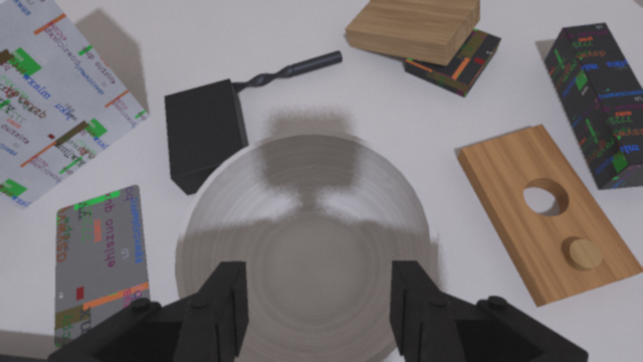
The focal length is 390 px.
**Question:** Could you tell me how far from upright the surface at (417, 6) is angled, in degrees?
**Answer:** 75

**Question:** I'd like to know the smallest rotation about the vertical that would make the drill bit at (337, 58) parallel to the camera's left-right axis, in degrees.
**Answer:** 17

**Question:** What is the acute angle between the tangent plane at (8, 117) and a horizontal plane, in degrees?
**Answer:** 90

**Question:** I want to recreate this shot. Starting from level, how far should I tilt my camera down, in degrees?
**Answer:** 62

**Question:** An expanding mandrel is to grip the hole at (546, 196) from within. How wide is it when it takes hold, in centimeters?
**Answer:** 2.3

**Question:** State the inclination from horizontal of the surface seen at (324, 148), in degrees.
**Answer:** 78

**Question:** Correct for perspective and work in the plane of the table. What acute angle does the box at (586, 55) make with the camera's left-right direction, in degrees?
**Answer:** 87

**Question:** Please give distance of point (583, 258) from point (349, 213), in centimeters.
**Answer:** 11.6

